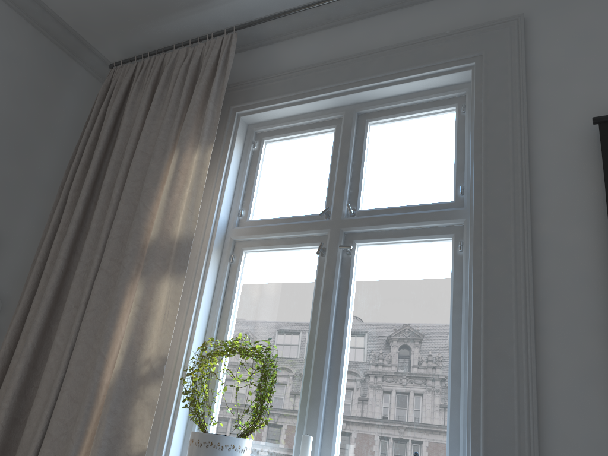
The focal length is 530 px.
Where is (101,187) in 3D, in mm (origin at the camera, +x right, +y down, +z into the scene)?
(-924, -229, 2400)

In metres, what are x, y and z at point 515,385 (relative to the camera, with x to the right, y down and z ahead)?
(0.59, 0.41, 1.46)

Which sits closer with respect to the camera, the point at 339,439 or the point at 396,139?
the point at 339,439

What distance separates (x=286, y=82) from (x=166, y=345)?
50.1 inches

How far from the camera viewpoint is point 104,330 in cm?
188

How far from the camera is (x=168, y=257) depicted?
6.56 feet

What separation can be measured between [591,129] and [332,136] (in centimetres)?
102

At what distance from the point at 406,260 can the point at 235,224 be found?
2.60ft

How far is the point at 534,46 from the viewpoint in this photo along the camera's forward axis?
6.20 feet

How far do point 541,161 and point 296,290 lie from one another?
3.26ft

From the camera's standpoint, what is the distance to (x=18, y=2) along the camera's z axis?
255cm

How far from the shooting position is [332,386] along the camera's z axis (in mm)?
1829

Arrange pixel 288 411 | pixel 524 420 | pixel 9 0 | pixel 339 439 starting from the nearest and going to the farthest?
pixel 524 420, pixel 339 439, pixel 288 411, pixel 9 0

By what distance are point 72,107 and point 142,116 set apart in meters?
0.70

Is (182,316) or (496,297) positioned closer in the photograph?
(496,297)

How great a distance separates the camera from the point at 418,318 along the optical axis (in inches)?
71.4

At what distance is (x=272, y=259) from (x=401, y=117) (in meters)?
0.79

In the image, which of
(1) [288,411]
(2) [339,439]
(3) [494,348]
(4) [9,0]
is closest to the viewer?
(3) [494,348]

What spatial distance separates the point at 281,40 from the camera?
253cm

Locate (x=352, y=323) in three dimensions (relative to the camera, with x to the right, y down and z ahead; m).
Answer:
(0.18, 0.31, 1.92)

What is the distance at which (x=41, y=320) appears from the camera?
6.79 ft

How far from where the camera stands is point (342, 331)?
1.90 m

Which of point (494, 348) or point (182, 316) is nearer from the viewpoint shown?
point (494, 348)
